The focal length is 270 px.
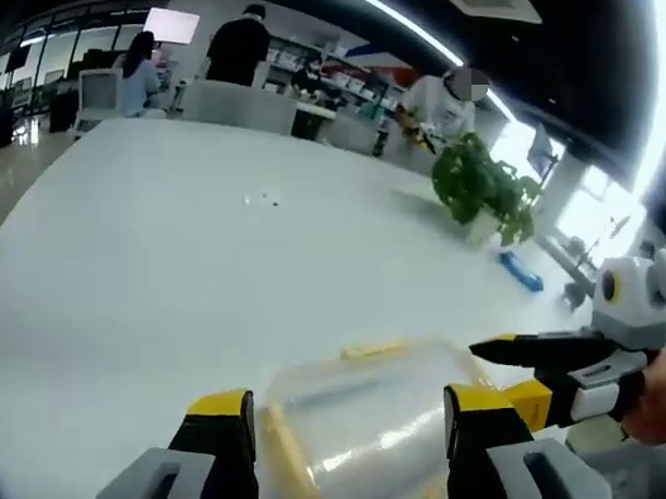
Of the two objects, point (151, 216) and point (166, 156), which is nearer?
point (151, 216)

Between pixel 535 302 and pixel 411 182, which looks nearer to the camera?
pixel 535 302

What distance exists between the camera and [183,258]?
0.910ft

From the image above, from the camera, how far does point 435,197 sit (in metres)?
1.054

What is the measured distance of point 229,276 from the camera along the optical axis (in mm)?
285

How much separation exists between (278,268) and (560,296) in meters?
1.081

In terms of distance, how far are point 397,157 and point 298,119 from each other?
2007mm

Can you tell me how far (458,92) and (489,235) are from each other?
100.6 centimetres

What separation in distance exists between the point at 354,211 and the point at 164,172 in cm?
40.1

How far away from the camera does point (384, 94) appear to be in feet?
12.963

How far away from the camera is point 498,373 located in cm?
30.1

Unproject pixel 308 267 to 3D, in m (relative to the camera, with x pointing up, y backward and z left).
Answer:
(-0.023, -0.351, 0.032)

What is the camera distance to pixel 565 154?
326.7 cm

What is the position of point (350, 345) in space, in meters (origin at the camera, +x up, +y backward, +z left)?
(-0.100, -0.267, -0.018)

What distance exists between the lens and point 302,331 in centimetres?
26.1

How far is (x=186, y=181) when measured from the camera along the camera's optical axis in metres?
0.424

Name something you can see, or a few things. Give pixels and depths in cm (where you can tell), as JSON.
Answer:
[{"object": "white table", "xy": [190, 278], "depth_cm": 25.8}, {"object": "potted plant", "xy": [483, 188], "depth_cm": 62.0}, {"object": "clear plastic food container", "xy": [359, 437]}]

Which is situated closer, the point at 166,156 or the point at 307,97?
the point at 166,156
